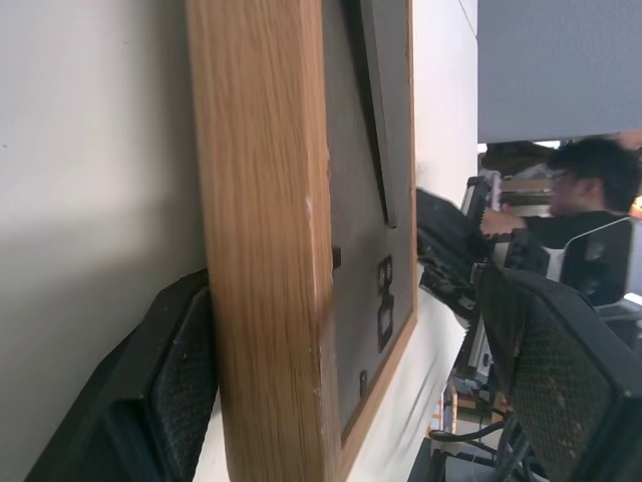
Measured in 3D, the distance from the spot at (268,352) to the spot at (294,50) is 2.2 inches.
Of the pair the spot at (497,237) and the spot at (404,175), the one farther out is the spot at (497,237).
The distance between the lens and the spot at (49,380) is 2.7 inches.
distance from the spot at (49,380) to the spot at (497,237) is roughly 7.6 inches
A string stretched from the spot at (235,21) to the spot at (169,182) would measure 1.4 inches.
The spot at (294,50) is at a depth of 2.7 inches.
The depth at the spot at (169,182) is 3.4 inches.
